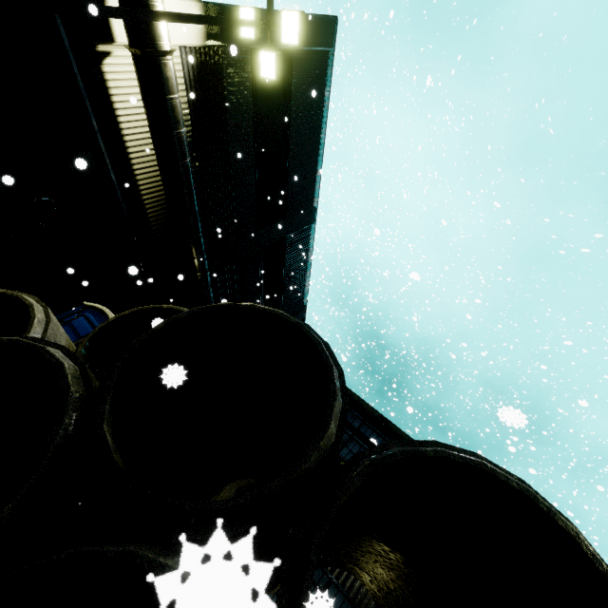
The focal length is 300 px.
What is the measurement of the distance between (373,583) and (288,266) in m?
15.5

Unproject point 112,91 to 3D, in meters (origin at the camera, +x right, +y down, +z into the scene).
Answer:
(-5.24, -5.81, 8.32)

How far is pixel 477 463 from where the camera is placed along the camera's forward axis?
2158 millimetres

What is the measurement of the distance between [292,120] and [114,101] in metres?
7.23

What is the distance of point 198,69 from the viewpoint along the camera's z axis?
9.60m

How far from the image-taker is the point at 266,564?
1.34ft

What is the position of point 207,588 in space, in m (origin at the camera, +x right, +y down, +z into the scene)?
(-0.12, 0.36, 0.38)

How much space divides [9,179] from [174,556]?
20.5ft

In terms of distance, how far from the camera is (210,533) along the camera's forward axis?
1.85m

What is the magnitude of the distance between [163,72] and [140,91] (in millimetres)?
950

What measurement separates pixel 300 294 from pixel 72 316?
607 inches

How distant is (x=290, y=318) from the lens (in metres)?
3.07

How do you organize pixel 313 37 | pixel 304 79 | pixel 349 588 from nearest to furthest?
1. pixel 349 588
2. pixel 313 37
3. pixel 304 79

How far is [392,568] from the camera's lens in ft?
14.1

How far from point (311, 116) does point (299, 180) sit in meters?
2.84

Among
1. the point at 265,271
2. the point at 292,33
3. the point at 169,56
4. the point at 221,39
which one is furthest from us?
the point at 265,271

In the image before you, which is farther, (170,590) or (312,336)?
(312,336)

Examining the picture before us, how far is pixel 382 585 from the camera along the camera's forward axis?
4.89 m

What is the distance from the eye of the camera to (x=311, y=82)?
13.1m

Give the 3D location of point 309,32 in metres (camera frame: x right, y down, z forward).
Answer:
(0.20, -10.32, 11.57)

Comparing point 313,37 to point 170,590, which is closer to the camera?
point 170,590

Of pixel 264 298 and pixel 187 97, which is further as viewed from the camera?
pixel 264 298

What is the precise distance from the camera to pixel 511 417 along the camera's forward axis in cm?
163
